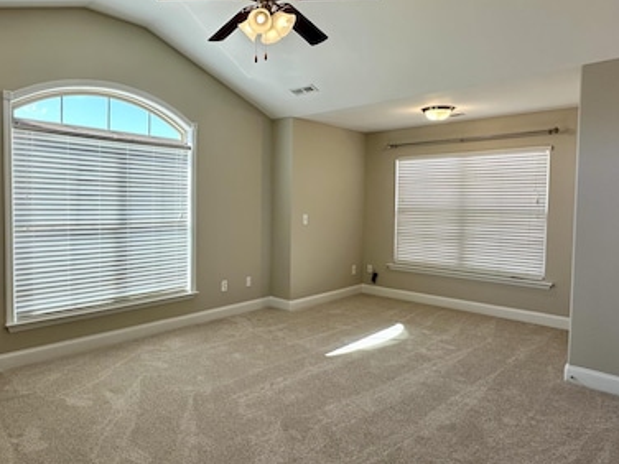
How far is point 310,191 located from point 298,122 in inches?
35.3

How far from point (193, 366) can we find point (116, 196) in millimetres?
1744

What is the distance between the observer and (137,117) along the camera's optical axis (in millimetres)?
4230

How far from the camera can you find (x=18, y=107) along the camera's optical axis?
3.33 metres

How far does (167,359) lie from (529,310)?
13.6 ft

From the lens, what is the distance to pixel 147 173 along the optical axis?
434 cm

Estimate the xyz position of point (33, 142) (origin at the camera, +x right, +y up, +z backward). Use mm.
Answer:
(-2300, 751, -3422)

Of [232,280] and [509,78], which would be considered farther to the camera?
[232,280]

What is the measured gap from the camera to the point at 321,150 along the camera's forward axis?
6145 mm

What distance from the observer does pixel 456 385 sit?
12.1 feet

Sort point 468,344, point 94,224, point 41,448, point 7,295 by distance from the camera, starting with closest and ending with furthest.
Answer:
point 41,448 < point 7,295 < point 94,224 < point 468,344

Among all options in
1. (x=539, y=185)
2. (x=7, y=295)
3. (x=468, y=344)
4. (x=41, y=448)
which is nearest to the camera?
(x=41, y=448)

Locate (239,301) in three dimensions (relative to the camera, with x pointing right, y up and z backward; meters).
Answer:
(-0.88, -0.84, -5.45)

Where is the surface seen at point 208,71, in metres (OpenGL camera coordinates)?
(-1.15, 1.80, -4.90)

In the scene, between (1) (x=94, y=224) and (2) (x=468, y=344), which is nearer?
(1) (x=94, y=224)

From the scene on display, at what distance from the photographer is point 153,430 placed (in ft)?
8.70

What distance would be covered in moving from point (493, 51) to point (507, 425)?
8.93ft

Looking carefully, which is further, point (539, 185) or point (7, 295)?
point (539, 185)

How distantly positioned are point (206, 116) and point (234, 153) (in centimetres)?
58

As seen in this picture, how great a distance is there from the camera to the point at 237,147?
5.31 metres

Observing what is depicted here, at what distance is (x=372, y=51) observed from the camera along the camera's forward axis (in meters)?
4.03

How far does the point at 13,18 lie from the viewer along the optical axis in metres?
3.23

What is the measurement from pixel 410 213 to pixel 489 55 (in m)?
2.98
